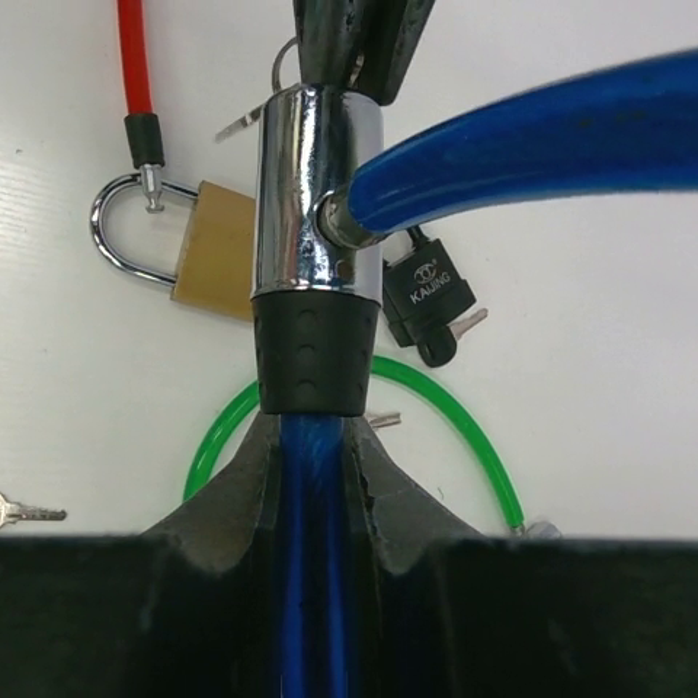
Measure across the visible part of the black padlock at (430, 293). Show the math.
Actual size ≈ 6.0 cm
Endpoints: (399, 343), (451, 261)
Apparent size = √((451 - 399)² + (343 - 261)²) = 97 px
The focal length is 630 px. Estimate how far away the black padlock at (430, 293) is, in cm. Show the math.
Depth = focal length × actual size / apparent size = 630 × 6.0 / 97 = 39.0 cm
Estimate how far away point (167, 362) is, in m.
0.337
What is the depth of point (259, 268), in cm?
11.3
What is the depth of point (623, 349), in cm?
48.6
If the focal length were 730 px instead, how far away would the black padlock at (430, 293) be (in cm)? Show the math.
Depth = focal length × actual size / apparent size = 730 × 6.0 / 97 = 45.2 cm
